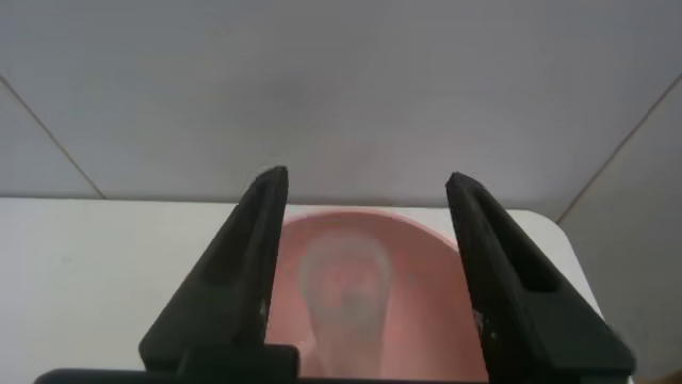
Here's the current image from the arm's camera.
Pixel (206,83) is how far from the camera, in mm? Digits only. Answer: 210
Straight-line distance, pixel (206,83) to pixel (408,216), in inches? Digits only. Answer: 7.1
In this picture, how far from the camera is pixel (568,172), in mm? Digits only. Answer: 259
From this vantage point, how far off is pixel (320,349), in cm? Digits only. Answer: 20.6
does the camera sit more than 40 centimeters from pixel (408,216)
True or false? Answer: false
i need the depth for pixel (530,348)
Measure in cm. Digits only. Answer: 7.3
